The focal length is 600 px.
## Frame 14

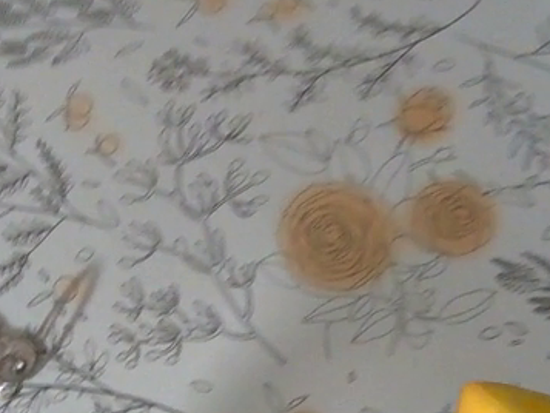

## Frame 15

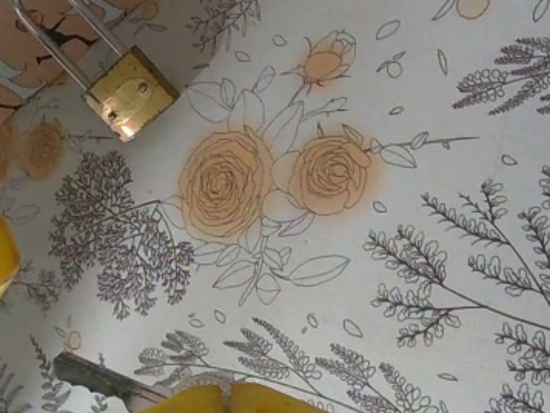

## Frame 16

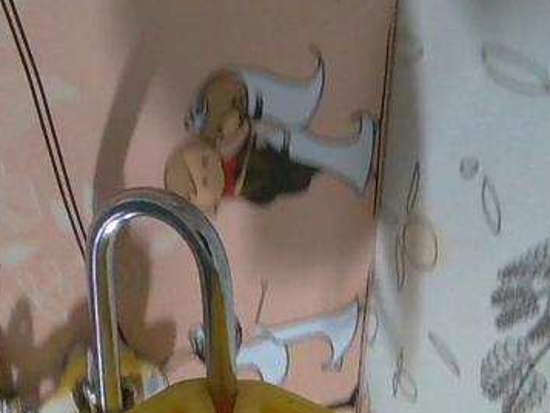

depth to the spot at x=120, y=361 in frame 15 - 224 millimeters.
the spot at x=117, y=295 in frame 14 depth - 209 millimeters.
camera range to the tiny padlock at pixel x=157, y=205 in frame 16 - 83 millimeters.
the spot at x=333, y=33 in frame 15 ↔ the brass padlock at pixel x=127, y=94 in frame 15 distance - 79 millimeters.
